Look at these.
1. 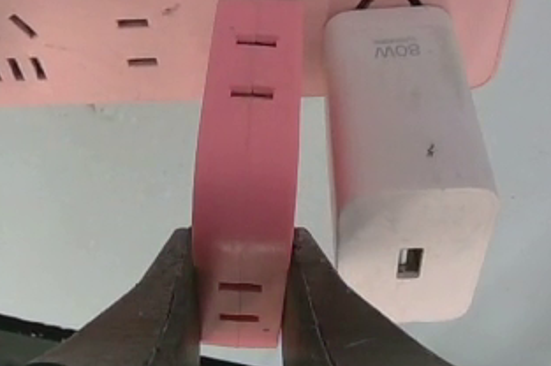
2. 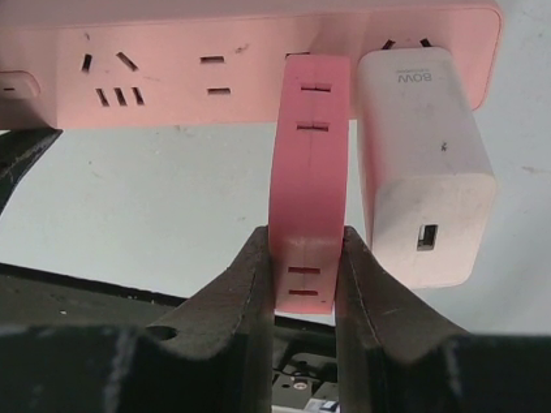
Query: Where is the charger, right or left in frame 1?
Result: right
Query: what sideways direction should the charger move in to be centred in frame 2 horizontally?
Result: left
